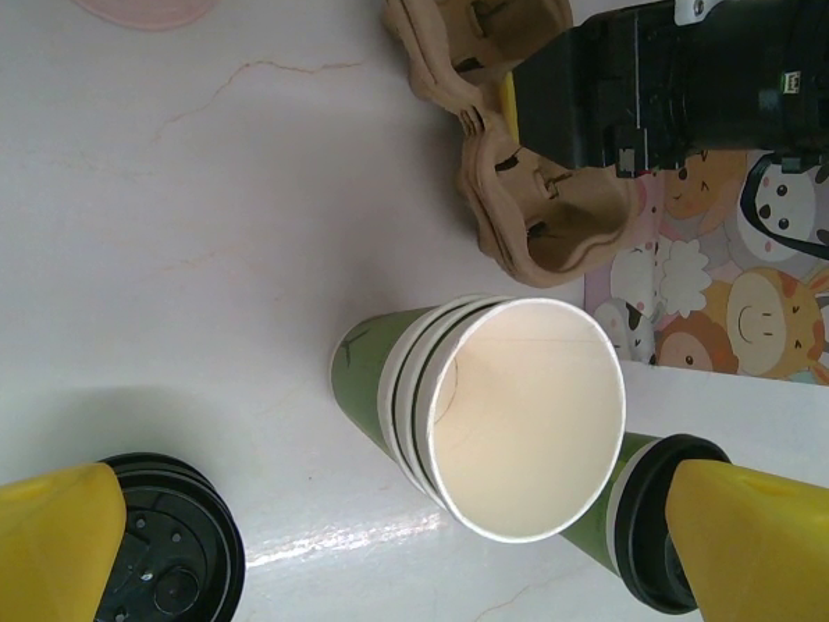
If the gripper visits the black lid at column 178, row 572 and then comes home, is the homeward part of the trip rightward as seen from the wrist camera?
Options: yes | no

yes

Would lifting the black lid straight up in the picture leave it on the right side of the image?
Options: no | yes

no

